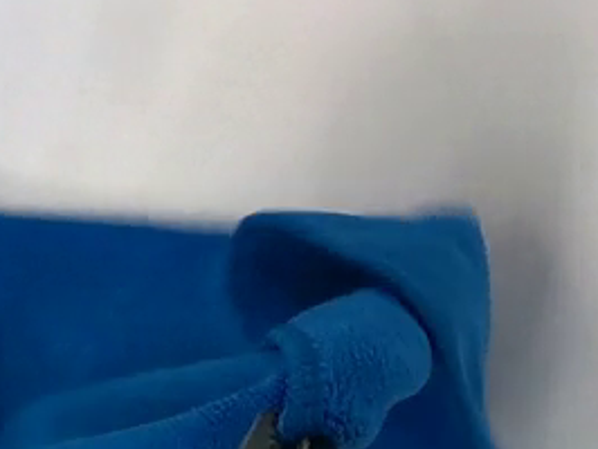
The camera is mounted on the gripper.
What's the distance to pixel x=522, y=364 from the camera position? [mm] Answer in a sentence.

From the lens, pixel x=522, y=364 is about 309 millimeters away.

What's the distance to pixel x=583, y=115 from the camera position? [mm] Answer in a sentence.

From the lens, pixel x=583, y=115 is about 321 millimeters away.

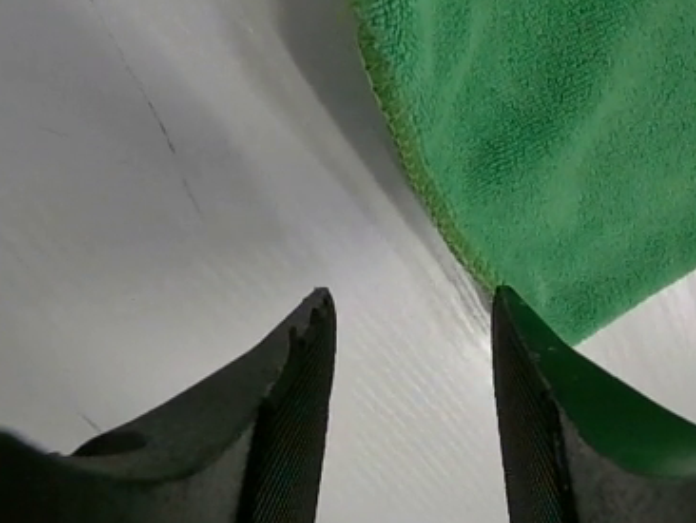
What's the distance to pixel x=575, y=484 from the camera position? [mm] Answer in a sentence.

From the lens, pixel x=575, y=484 is about 68 millimeters away.

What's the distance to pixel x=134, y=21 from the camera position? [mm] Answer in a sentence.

From the lens, pixel x=134, y=21 is about 128 millimeters away.

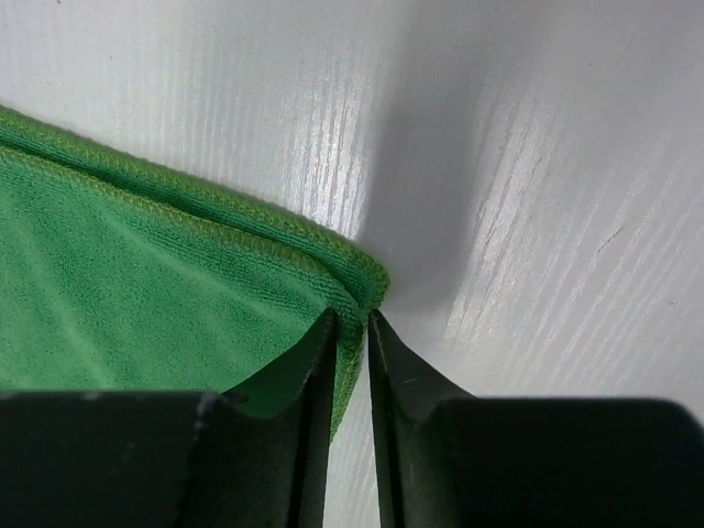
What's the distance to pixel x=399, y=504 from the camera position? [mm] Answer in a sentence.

From the lens, pixel x=399, y=504 is about 71 millimeters away.

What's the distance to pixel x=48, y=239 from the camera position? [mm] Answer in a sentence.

From the lens, pixel x=48, y=239 is about 162 millimeters away.

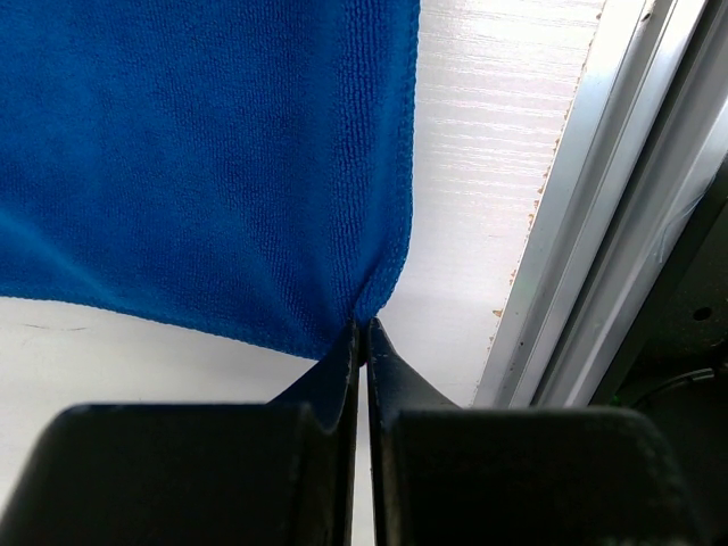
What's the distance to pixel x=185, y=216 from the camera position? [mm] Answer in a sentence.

From the lens, pixel x=185, y=216 is about 159 millimeters away.

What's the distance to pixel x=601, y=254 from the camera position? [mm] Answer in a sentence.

From the lens, pixel x=601, y=254 is about 183 millimeters away.

